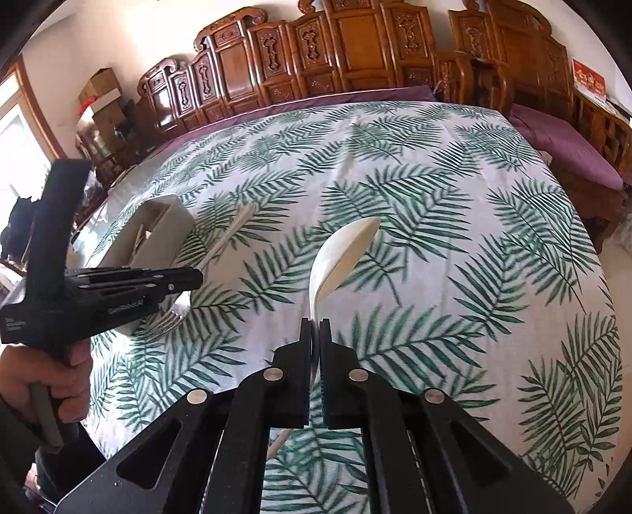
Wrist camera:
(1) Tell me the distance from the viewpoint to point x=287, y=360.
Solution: The estimated depth of point x=287, y=360 from the camera is 9.0 cm.
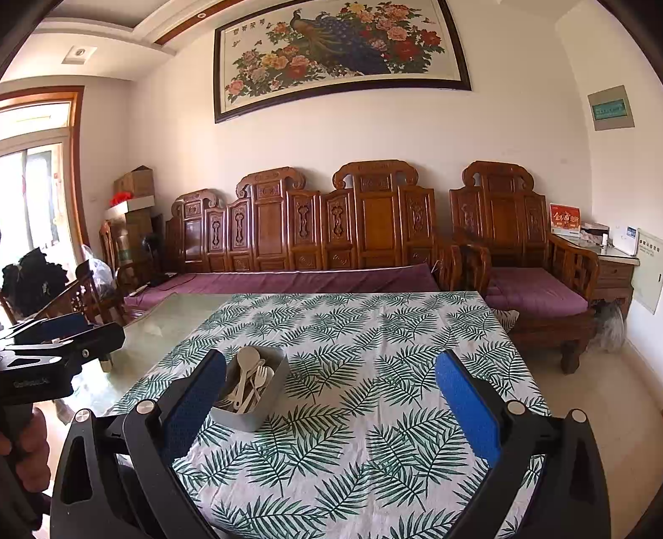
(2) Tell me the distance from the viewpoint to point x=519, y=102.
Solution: The estimated depth of point x=519, y=102 from the camera is 109.7 cm.
